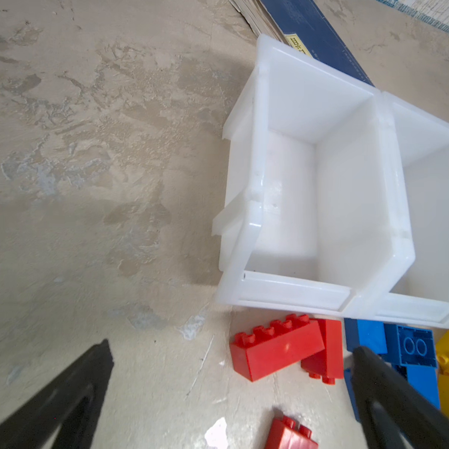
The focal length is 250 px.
Would pushing the red lego at <278, 345> toward the blue brick at <365, 332> send it rightward in this image?
1: no
2: yes
2
If the red lego at <278, 345> and the blue brick at <365, 332> got mixed up and traded places, where would the red lego at <278, 345> sit relative to the blue brick at <365, 332> afterward, left or right?
1: left
2: right
2
